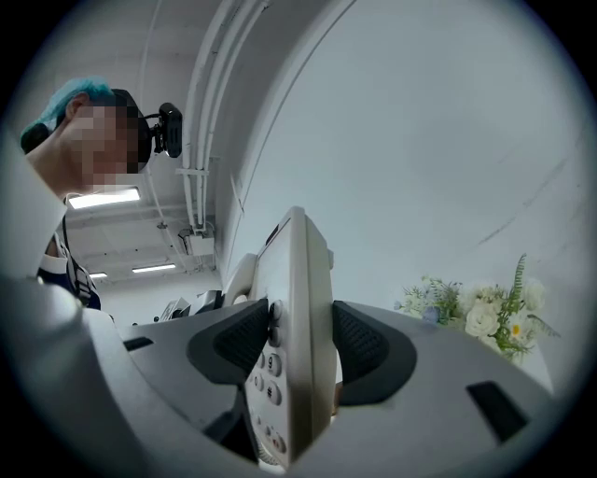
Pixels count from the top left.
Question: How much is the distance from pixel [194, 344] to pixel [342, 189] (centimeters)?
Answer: Estimated: 50.4 centimeters.

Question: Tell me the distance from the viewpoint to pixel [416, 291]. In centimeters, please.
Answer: I'd estimate 28.0 centimeters.

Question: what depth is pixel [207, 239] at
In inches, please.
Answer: 112.1 inches.

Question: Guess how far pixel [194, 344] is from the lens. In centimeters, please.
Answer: Around 4.0 centimeters.

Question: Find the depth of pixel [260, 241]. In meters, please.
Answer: The depth is 1.095 meters.

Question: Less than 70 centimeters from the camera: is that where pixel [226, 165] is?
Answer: no

